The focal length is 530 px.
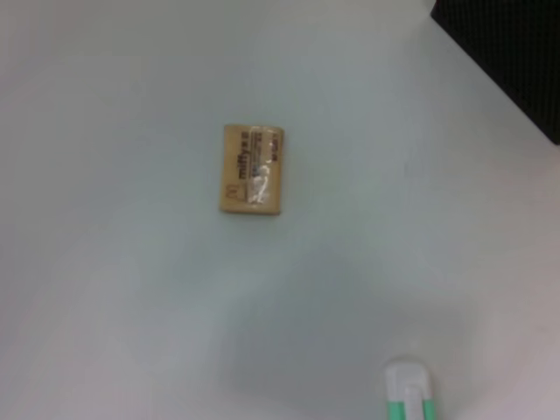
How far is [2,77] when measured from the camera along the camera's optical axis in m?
0.213

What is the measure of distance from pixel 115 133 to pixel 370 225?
0.346 feet

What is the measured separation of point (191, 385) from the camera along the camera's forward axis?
0.195 meters

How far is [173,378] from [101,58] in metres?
0.128

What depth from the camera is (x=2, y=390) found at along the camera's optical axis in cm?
19.6

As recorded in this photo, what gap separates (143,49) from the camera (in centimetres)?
21.3

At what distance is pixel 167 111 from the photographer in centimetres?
20.9

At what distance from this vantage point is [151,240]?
0.202 metres

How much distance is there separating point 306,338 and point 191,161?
0.081 metres

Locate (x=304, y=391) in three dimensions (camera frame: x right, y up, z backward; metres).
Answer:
(0.007, -0.065, -0.193)

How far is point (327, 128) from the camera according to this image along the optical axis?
20.6 centimetres

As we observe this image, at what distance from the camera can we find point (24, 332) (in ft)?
0.653

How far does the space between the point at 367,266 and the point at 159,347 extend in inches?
3.25

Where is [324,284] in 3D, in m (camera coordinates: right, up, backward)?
(0.014, -0.027, -0.198)

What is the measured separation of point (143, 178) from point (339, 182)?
76 mm

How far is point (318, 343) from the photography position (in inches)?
7.70

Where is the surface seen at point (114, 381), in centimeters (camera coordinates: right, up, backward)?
(-6.3, -6.2, -19.6)

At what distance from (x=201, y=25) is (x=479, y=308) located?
153 millimetres
